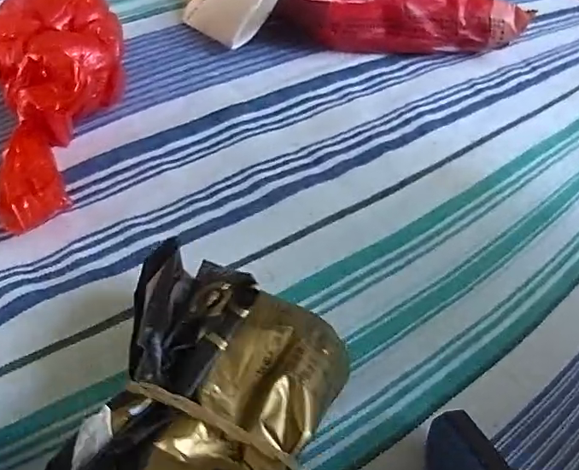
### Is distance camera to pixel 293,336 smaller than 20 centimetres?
Yes

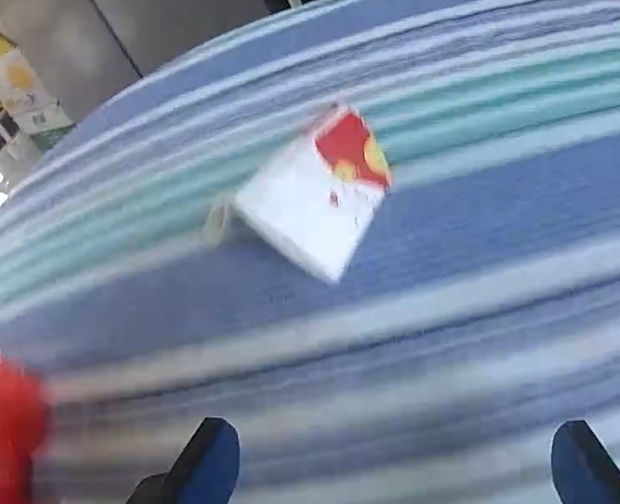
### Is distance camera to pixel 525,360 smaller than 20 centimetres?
Yes

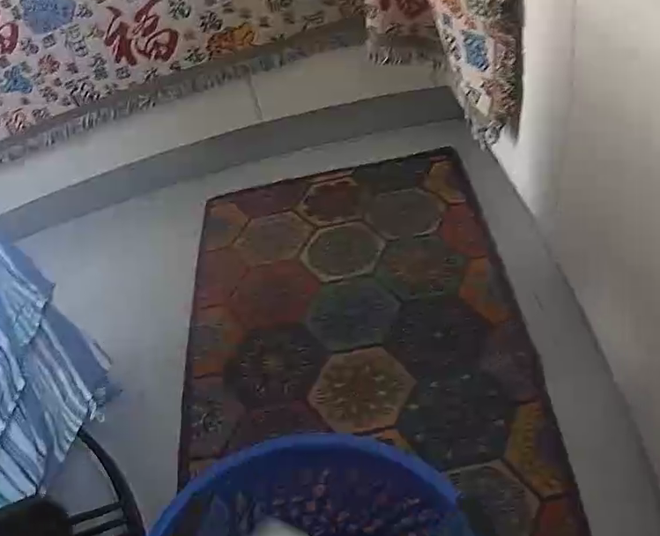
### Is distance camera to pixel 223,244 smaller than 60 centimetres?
No

